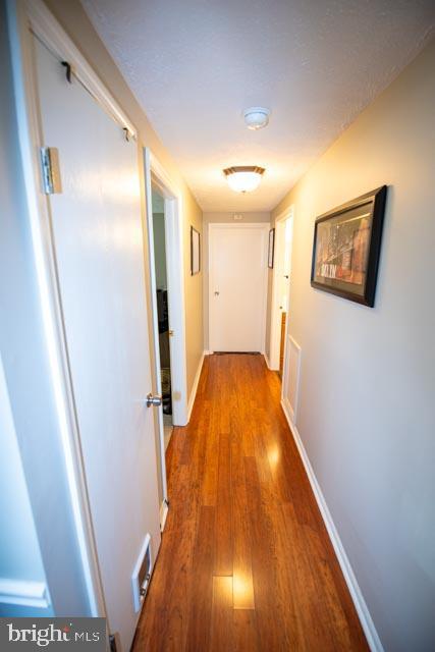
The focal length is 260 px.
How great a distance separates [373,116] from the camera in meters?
1.14

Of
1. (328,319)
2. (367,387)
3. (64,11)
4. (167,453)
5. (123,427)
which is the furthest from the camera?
(167,453)

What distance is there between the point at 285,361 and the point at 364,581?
1.76 meters

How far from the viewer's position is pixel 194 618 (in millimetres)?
1152

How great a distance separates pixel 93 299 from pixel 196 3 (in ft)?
2.74

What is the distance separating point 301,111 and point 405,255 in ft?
2.76

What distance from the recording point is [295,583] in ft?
4.20

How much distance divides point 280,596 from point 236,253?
3.69m

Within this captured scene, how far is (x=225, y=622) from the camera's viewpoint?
114 cm

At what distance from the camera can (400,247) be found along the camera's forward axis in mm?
968

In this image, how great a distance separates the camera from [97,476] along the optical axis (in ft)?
2.45

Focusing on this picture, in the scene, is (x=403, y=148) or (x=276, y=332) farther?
(x=276, y=332)

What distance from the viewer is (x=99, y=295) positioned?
2.50ft

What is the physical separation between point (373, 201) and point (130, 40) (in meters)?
1.03

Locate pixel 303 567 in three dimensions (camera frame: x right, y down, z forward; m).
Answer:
(0.44, 1.23, 1.35)

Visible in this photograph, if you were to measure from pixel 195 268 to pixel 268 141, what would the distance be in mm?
1679

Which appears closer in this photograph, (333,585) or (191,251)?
(333,585)

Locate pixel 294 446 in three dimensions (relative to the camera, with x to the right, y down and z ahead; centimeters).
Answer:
(66, 102, 223)

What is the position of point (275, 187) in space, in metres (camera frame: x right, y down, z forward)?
(0.57, -1.34, 2.57)

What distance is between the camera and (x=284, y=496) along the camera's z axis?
1763 mm

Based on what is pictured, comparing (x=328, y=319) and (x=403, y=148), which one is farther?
(x=328, y=319)

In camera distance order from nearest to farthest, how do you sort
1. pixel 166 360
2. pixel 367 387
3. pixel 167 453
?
pixel 367 387, pixel 167 453, pixel 166 360

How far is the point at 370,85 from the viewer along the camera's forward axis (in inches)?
40.8
